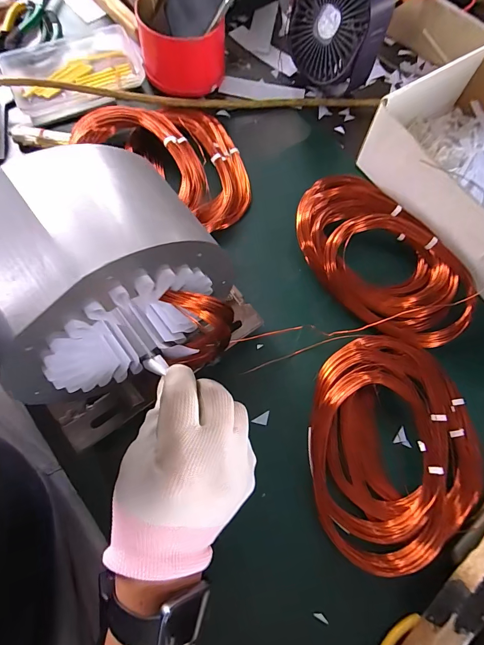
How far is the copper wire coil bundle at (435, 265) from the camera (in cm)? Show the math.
Endpoints: (301, 198), (463, 332)
Actual size ≈ 21.9 cm
Size in the image = sqrt((463 - 301)^2 + (332 - 198)^2) = 210 px
Focal length ≈ 350 px
Depth = focal length * actual size / size in the image = 350 * 21.9 / 210 = 36.5 cm
